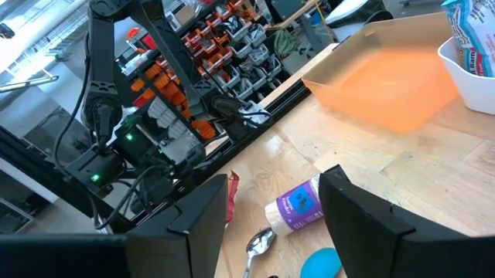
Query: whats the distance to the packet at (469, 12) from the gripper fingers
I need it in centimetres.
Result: The fingertips are 28.3 centimeters from the packet at (469, 12).
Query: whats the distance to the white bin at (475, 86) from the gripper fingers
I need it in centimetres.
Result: The fingertips are 28.4 centimeters from the white bin at (475, 86).
